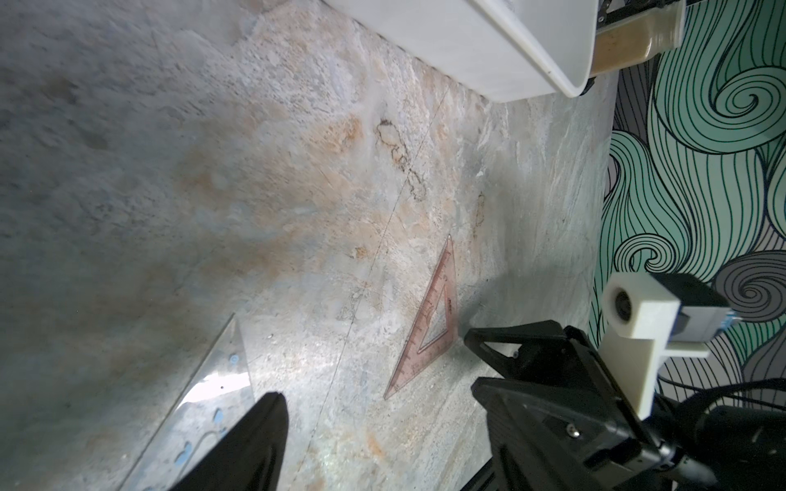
Compared with the jaws, the pinkish-brown triangle ruler near (418,353) is further to the right in the image.
Vertical direction in the photo, the pinkish-brown triangle ruler near (418,353) to the white storage box near (514,48): up.
In distance from the camera, the white storage box near (514,48) compared with the pinkish-brown triangle ruler near (418,353) is closer.
Compared with the white storage box near (514,48), the jaws are further to the left in the image.
